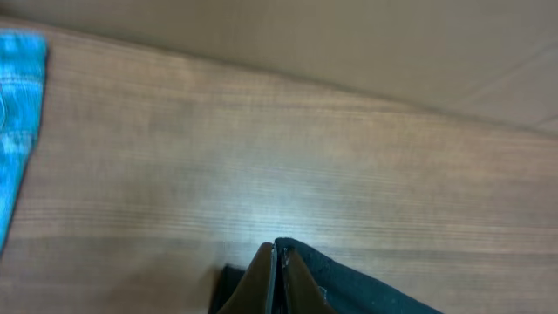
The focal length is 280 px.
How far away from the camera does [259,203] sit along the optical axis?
241 millimetres

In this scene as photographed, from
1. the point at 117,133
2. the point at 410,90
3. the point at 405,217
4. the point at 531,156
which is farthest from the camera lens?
the point at 531,156

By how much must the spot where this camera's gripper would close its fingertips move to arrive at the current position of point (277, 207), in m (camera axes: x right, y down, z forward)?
(-0.001, 0.009, 0.149)

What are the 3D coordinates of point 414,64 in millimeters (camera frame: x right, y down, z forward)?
(127, -87, 265)

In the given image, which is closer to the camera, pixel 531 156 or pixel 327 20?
pixel 327 20

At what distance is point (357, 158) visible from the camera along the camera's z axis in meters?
0.28

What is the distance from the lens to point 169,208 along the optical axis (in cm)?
21.9

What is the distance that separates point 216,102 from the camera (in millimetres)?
261

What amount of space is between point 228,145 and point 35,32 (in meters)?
0.18

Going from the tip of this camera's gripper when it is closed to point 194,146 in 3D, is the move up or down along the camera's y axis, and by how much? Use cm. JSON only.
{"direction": "up", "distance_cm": 4.4}

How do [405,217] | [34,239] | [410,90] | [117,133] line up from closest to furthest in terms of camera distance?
[34,239] → [117,133] → [405,217] → [410,90]

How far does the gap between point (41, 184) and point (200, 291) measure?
13.8cm

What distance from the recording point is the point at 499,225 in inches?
12.14

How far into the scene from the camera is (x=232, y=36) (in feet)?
0.80

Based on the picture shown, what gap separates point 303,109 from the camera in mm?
285

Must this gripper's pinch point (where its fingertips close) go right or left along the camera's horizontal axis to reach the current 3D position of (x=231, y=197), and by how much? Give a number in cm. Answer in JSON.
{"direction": "left", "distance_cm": 3.9}

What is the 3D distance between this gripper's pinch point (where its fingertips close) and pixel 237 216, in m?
0.14

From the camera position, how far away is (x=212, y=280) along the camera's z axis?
8.32 inches

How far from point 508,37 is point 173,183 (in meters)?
0.30

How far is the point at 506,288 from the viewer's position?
0.28 metres

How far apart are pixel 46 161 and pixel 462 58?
13.86 inches

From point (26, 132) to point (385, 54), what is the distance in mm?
291

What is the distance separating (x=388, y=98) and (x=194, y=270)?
26.4 centimetres

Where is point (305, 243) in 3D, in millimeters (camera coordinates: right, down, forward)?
(22, 73, 240)

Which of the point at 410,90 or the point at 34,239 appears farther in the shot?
the point at 410,90

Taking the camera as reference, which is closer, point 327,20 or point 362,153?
point 327,20

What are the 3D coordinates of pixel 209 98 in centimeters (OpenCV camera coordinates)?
(-6.4, -5.5, 26.0)
